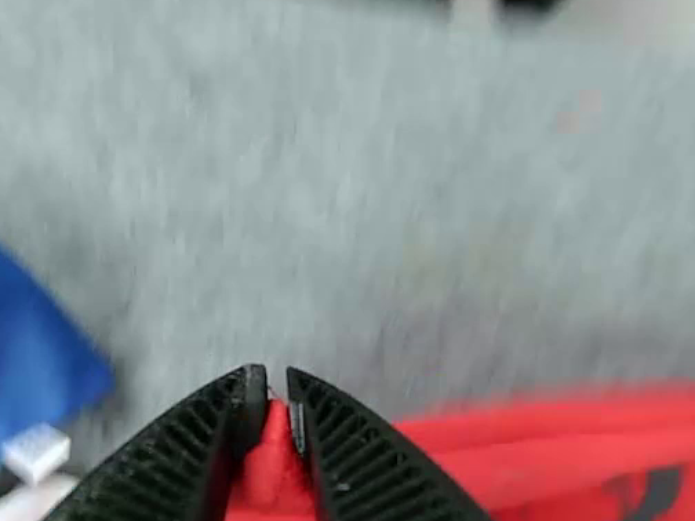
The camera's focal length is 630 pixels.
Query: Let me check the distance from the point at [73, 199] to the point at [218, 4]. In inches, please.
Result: about 4.5 inches
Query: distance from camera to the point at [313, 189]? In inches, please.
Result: about 10.7 inches
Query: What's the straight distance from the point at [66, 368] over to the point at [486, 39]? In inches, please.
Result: about 9.5 inches
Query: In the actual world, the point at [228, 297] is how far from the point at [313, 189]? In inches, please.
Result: about 2.4 inches
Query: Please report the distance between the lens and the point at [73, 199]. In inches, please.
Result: about 9.8 inches
